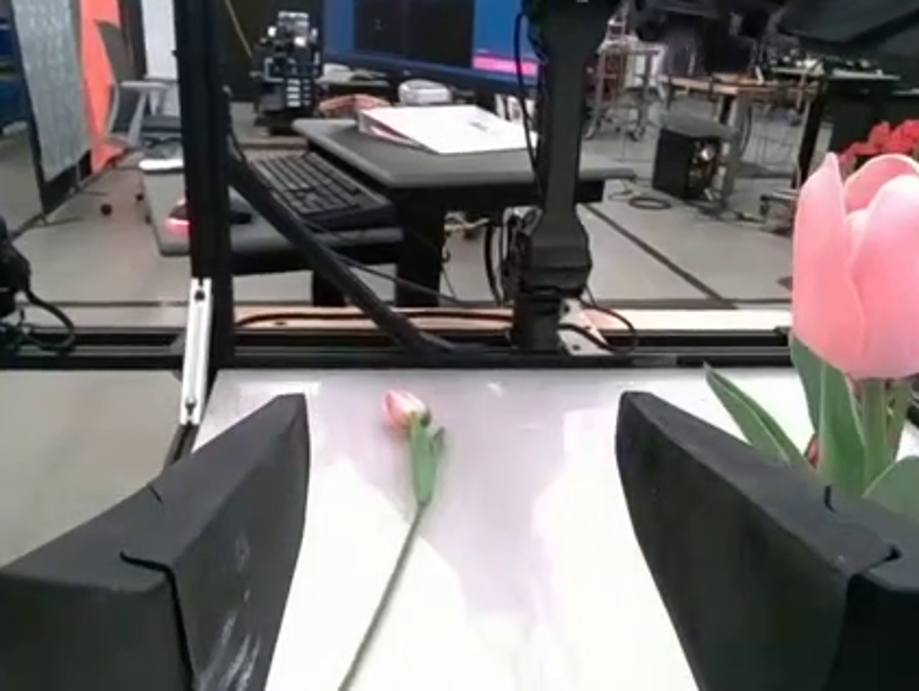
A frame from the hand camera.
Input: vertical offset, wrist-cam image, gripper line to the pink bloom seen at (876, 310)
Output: 0.6 centimeters up
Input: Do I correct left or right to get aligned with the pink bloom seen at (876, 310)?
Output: right
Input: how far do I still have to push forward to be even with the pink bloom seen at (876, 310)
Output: 3.6 centimeters
